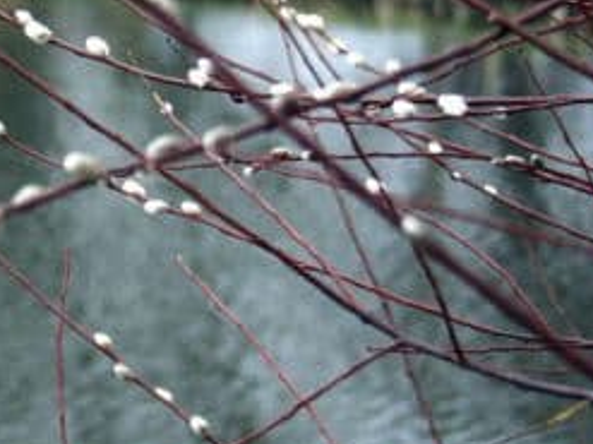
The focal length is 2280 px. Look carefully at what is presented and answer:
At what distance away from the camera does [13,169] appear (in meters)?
11.8

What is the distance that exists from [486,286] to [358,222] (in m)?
8.87

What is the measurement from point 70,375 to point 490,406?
147 cm

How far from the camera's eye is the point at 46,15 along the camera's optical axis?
16.8 meters

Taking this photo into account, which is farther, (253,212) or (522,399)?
(253,212)

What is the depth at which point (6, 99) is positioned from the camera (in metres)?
14.2

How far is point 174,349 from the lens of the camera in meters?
8.44

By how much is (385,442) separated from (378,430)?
4.7 inches

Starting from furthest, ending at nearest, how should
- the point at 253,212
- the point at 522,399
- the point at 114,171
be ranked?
the point at 253,212
the point at 522,399
the point at 114,171

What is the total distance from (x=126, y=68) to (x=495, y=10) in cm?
82

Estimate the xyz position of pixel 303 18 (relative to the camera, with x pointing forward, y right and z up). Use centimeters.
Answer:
(242, 1, 22)

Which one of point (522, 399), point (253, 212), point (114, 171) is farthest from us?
point (253, 212)

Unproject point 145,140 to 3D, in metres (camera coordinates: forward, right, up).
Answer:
(11.97, -0.80, 0.43)

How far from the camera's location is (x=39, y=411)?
7618 millimetres

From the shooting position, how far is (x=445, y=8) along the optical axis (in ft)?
59.0

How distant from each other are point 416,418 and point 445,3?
1009 centimetres

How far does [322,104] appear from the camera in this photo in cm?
151

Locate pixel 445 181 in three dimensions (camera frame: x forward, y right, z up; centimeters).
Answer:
(1078, 70, 19)

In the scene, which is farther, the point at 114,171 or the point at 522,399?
the point at 522,399

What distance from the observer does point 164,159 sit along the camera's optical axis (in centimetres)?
144

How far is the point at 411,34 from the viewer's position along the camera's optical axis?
1665cm

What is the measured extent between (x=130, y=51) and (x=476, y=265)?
7204mm
